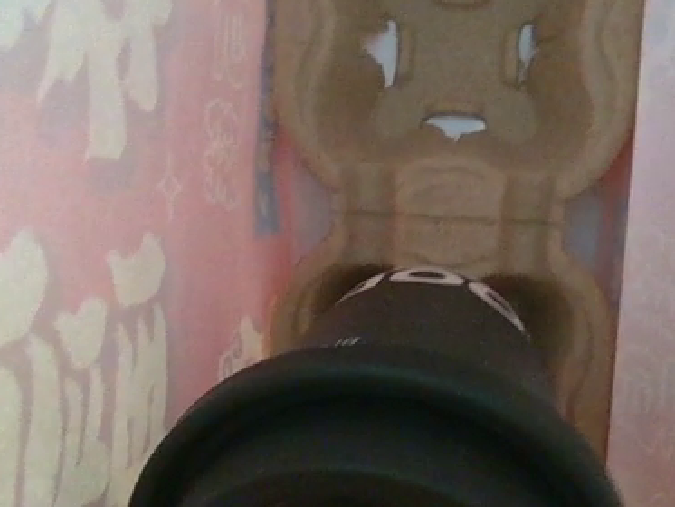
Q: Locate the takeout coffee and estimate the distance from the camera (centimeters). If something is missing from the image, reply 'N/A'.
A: 402,399, 11 centimeters
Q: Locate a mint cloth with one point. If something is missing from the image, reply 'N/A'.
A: N/A
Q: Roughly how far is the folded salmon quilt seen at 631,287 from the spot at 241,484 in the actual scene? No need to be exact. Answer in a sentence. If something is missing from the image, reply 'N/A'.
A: N/A
